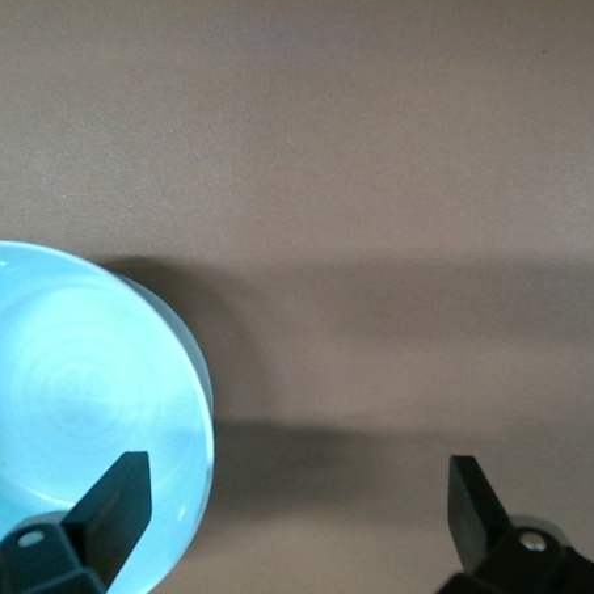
Operator: Quick one: lateral offset from the jaws to the blue bowl at (x=53, y=404) (centimeters)? Roughly is fine. Return JSON. Use signs: + is right.
Robot: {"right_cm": -9}
Operator: How far ahead along the tool axis is the blue bowl at (x=53, y=404) from the TCP (centimeters)? Roughly is fine. Return JSON.
Robot: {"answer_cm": 2}
